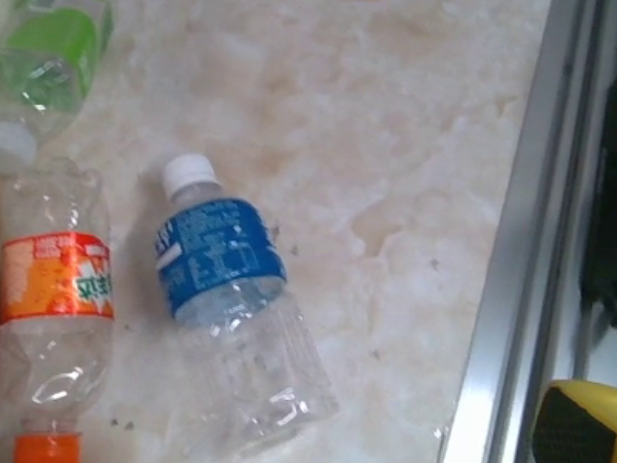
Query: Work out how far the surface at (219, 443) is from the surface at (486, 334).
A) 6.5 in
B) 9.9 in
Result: A
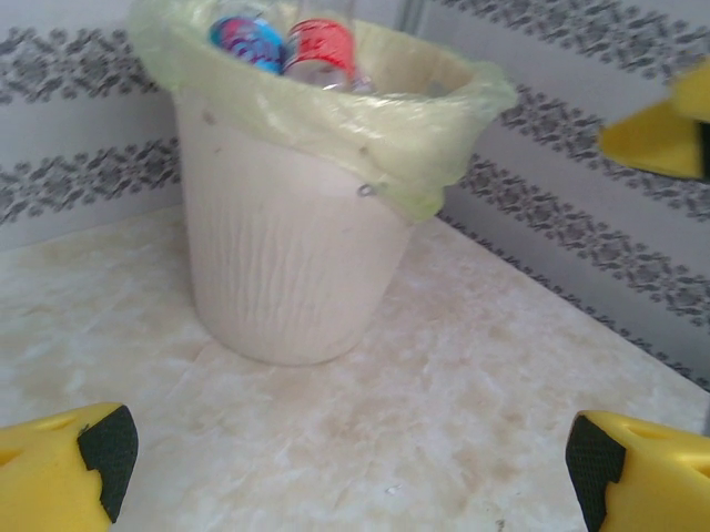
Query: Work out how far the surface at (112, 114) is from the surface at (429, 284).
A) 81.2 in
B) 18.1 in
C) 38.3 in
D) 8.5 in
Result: B
